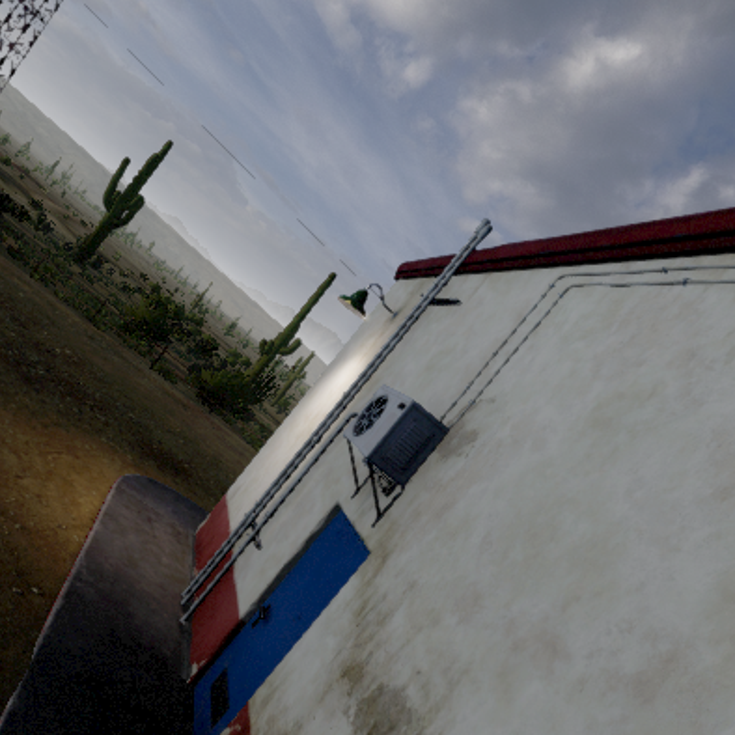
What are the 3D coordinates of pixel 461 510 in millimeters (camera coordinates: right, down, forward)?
(566, 901, 3703)

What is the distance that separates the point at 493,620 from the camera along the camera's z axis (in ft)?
9.39

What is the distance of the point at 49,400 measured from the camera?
917 cm

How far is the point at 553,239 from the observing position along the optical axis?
206 inches

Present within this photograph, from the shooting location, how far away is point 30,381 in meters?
9.27

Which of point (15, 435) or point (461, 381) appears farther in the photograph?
point (15, 435)

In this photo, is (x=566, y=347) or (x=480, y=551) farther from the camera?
(x=566, y=347)

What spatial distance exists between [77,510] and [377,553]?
438 centimetres

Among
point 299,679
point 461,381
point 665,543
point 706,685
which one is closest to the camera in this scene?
point 706,685

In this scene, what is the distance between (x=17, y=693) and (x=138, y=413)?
30.7 feet

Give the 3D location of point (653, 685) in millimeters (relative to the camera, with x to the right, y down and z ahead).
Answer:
(986, 1118, 2098)

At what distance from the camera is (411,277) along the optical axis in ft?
27.1

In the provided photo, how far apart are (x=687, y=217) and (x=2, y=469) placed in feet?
21.7

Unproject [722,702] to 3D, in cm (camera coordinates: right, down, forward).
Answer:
(110, 106, 191)

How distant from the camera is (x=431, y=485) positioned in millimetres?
4179

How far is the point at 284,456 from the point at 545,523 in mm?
4863

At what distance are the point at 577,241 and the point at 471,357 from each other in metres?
1.16

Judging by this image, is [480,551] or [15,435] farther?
[15,435]

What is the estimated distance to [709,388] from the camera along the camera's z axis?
290 cm

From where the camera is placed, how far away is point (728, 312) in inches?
125

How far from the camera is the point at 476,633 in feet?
9.45

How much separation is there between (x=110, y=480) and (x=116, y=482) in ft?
0.37

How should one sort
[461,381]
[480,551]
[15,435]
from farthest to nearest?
[15,435] → [461,381] → [480,551]
